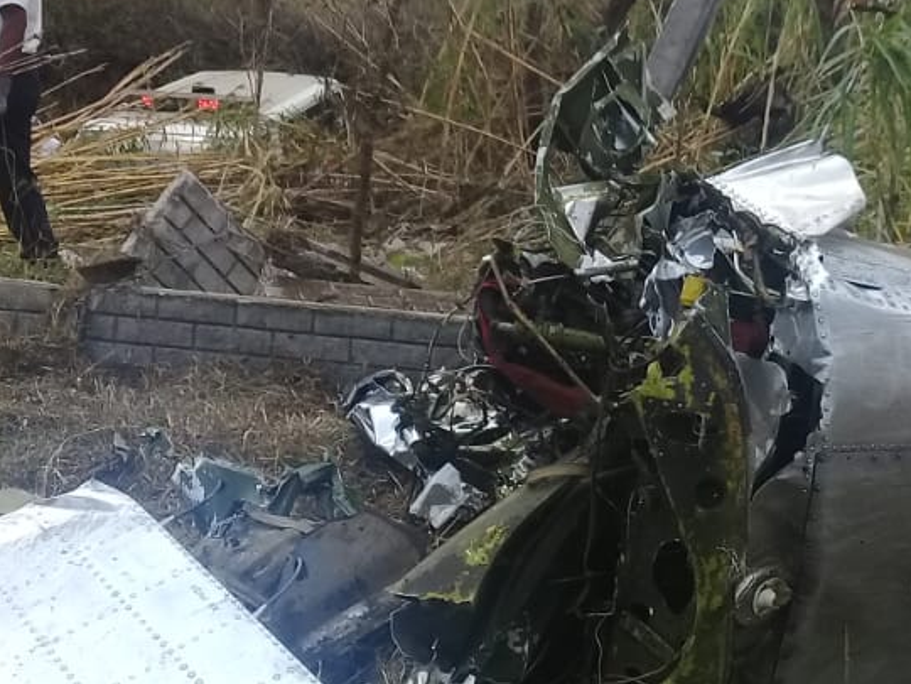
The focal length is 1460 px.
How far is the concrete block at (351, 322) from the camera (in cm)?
554.3
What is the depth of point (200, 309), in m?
5.512
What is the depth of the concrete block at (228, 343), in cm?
553.5
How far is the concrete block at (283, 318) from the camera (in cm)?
553.5
